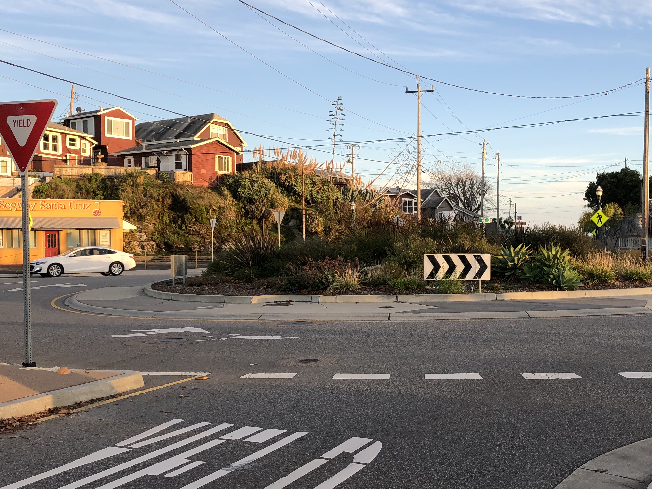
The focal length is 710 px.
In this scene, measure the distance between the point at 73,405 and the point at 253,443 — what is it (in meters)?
2.48

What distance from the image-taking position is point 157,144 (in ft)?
214

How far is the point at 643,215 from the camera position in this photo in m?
31.6

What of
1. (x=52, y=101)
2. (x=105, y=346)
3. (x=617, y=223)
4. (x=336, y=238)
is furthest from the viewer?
(x=617, y=223)

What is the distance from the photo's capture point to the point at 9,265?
47843 millimetres

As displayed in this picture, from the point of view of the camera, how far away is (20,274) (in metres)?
37.7

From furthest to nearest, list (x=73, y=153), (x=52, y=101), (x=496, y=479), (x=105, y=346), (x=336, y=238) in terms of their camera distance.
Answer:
(x=73, y=153) > (x=336, y=238) > (x=105, y=346) > (x=52, y=101) > (x=496, y=479)

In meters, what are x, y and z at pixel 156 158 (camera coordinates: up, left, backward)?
(7.67, 15.05, -64.87)

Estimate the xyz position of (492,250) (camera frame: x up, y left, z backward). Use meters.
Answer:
(-0.17, -4.88, -20.40)

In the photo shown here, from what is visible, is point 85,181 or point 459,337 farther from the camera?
point 85,181

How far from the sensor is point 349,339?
11.9 metres

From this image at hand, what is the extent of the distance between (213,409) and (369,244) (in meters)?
14.1

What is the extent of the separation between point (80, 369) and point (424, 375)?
458 cm

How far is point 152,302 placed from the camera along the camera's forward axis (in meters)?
19.1

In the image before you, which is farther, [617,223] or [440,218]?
[617,223]

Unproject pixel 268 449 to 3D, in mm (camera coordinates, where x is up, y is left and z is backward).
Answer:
(-1699, 475, -5850)

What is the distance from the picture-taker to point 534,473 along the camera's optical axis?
16.9 feet

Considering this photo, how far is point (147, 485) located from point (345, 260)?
50.7ft

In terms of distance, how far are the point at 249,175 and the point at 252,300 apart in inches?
1676

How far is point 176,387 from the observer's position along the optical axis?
8.44m

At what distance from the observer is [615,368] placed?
357 inches

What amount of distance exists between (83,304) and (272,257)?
18.0ft

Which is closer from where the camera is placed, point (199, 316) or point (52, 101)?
point (52, 101)
